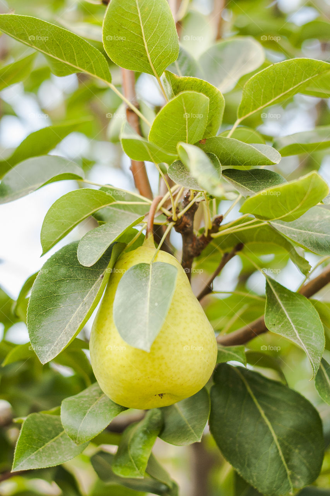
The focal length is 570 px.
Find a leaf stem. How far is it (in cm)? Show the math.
Position in the image: (169, 191)
Endpoints: (157, 164), (176, 220)
Apparent size = √((176 - 157)² + (220 - 164)²) = 59 px
Physical size ≈ 3.5 cm
Depth = focal length · physical size / apparent size = 570 · 3.5 / 59 = 33.8 cm
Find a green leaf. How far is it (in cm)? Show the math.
Position in the image: (65, 298)
Endpoints: (35, 351), (116, 243)
Apparent size = √((116 - 35)² + (351 - 243)²) = 135 px
Physical size ≈ 7.4 cm
Depth = focal length · physical size / apparent size = 570 · 7.4 / 135 = 31.2 cm
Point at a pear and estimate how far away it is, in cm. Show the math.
Position in the image: (167, 352)
Endpoints: (149, 408), (159, 252)
Apparent size = √((159 - 149)² + (408 - 252)²) = 156 px
Physical size ≈ 8.2 cm
Depth = focal length · physical size / apparent size = 570 · 8.2 / 156 = 30.0 cm
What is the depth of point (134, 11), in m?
0.304
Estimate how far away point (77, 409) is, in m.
0.337
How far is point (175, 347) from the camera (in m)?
0.294
